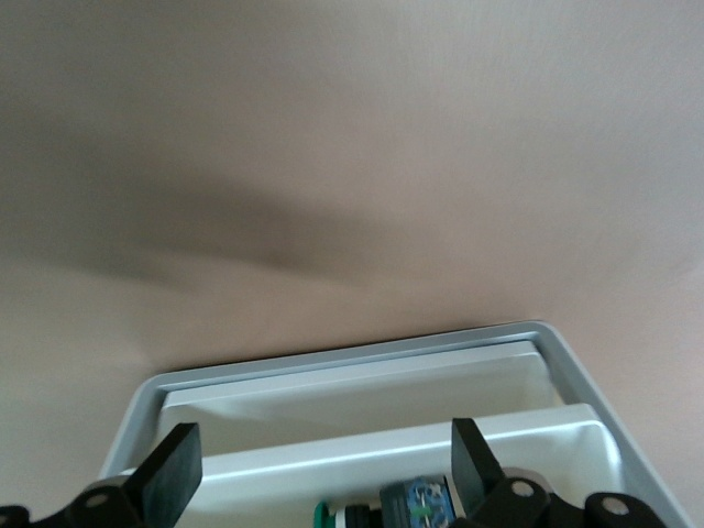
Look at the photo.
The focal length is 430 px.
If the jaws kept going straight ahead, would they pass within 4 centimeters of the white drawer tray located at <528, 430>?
no

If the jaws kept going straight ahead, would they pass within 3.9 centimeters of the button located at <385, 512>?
no

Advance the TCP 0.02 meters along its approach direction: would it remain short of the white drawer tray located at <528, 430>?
yes

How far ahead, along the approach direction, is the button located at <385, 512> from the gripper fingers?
2.1 inches

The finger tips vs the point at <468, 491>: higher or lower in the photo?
higher

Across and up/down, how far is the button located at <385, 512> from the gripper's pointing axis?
right: 1.0 inches; down: 2.8 inches

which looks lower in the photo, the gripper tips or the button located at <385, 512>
the button located at <385, 512>

